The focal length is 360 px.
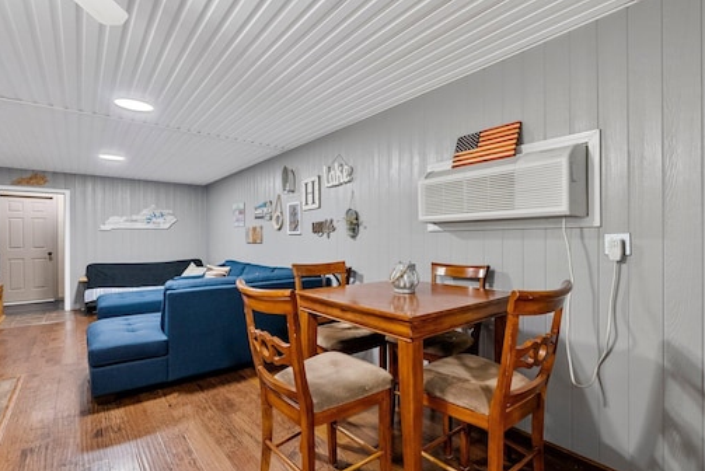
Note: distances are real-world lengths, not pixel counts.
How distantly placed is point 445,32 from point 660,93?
106cm

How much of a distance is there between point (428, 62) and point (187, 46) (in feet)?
4.69

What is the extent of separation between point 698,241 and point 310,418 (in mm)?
1764

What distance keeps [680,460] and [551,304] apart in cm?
108

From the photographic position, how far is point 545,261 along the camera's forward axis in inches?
79.1

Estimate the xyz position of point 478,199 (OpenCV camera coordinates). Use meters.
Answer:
(0.78, -0.22, 2.19)

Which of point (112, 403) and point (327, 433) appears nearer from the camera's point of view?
point (327, 433)

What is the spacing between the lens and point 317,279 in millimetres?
3528

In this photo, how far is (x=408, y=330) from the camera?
1.36 metres

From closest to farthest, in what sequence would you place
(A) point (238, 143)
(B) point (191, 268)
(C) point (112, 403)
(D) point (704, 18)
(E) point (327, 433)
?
1. (D) point (704, 18)
2. (E) point (327, 433)
3. (C) point (112, 403)
4. (A) point (238, 143)
5. (B) point (191, 268)

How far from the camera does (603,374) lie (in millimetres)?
1773

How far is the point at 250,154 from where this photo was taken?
4788 mm

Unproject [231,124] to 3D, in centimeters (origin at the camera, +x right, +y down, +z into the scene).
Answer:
(-114, -106, 354)

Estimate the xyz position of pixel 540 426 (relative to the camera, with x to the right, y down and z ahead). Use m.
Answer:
(0.78, 0.79, 1.46)

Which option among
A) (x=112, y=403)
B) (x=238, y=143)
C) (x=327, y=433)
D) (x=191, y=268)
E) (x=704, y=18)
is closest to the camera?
(x=704, y=18)

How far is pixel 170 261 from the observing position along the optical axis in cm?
695

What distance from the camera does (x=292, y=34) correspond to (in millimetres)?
1994

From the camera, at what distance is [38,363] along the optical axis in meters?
3.48

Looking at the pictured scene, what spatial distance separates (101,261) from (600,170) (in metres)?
7.26

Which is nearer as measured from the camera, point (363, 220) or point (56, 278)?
point (363, 220)

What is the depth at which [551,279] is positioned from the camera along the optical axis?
6.52 ft

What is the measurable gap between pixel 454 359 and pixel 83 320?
572 centimetres

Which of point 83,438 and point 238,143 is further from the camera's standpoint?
point 238,143
